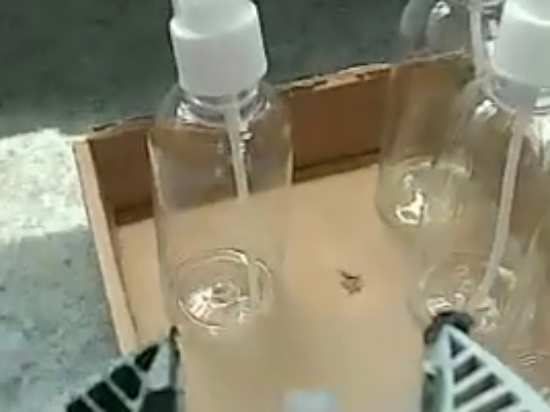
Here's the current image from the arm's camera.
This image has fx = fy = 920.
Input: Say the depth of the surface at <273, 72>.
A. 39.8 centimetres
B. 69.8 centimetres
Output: A
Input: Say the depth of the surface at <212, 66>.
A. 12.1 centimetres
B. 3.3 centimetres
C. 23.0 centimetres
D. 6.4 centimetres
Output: C
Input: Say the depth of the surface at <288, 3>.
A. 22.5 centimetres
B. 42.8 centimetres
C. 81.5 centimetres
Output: B
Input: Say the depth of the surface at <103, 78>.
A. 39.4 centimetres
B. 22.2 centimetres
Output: A
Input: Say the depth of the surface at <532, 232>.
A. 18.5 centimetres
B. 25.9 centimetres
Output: B
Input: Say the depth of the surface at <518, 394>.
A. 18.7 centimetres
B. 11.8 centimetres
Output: B
